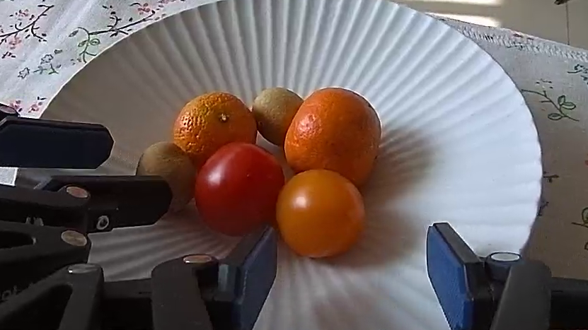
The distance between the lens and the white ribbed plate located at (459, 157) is 20.6 centimetres.
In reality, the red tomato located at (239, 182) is 3.2 centimetres wide.
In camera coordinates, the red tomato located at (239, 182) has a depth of 18.5 centimetres.
